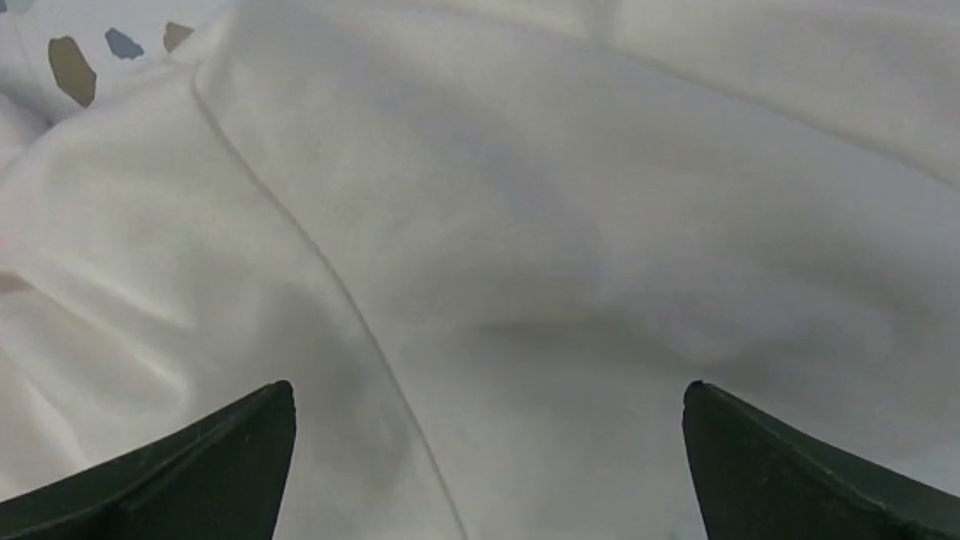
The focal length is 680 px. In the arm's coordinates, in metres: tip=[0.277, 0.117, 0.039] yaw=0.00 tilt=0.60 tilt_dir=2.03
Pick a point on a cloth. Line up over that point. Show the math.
Cloth: pixel (511, 193)
Going straight down, the gripper lands at: (526, 346)
Gap right in the picture ≈ -0.004 m
Gap up in the picture ≈ 0.041 m
Picture right, in the arm's axes = (cos(yaw), sin(yaw)) = (cos(0.00), sin(0.00)) = (1.000, 0.000)
Picture up, in the arm's axes = (-sin(yaw), cos(yaw)) = (0.000, 1.000)
Move = gap right × picture right + gap up × picture up = -0.004 × (1.000, 0.000) + 0.041 × (0.000, 1.000) = (-0.004, 0.041) m
Target = tip + move = (0.277, 0.117) + (-0.004, 0.041) = (0.273, 0.158) m
Distance to move = √((-0.004)² + 0.041²) = 0.041 m
Already lined up (within 0.02 m)? 0.041 ≥ 0.02, so no
